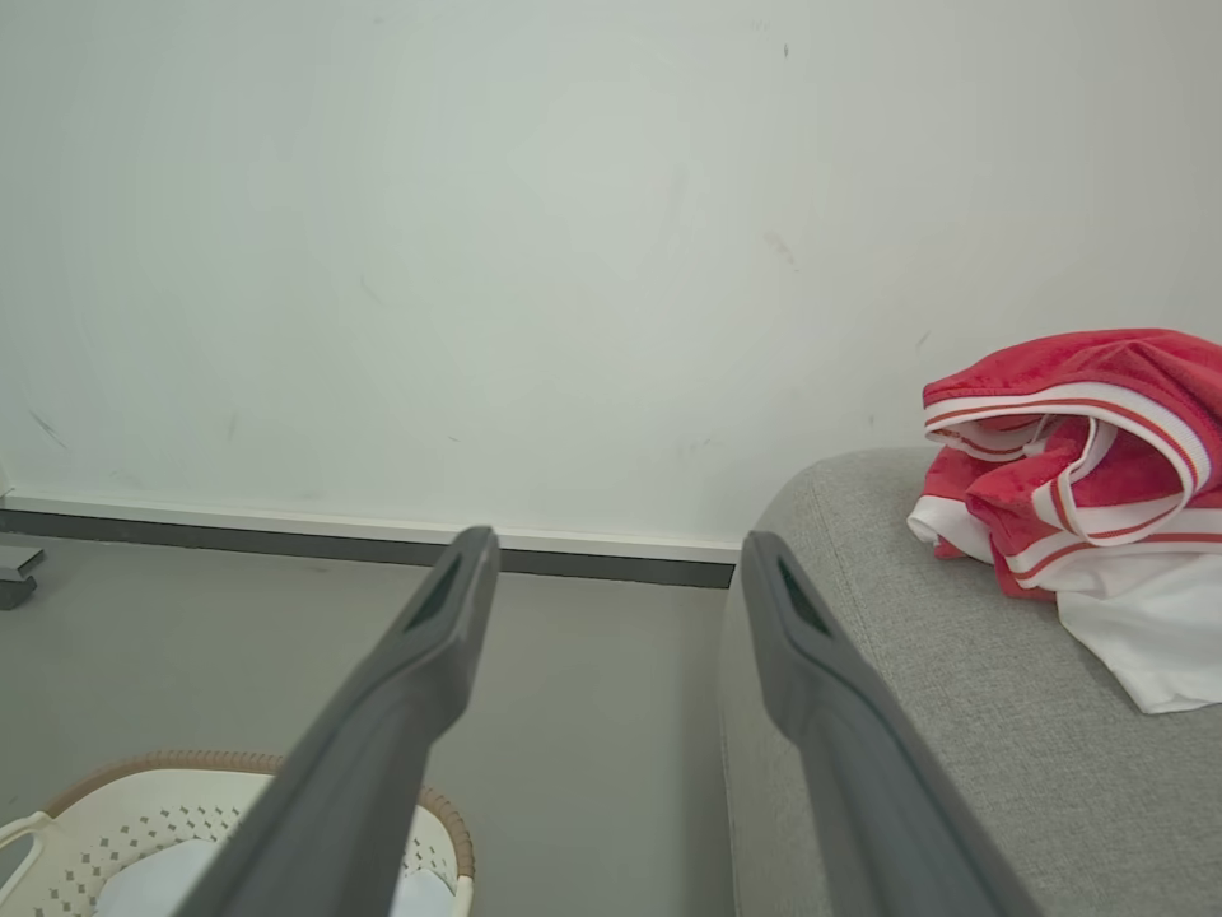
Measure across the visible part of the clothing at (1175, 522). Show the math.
Physical size ≈ 15.6 cm
Edge pixels: (1175, 331), (1175, 711)
Size in the image = 711 - 331 = 380 px
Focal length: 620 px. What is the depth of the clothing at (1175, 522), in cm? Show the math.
Depth = focal length · physical size / size in the image = 620 · 15.6 / 380 = 25.5 cm
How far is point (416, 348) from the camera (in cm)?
69.0
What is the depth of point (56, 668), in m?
0.681
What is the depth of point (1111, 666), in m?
0.248
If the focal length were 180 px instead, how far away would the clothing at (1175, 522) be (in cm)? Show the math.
Depth = focal length · physical size / size in the image = 180 · 15.6 / 380 = 7.4 cm
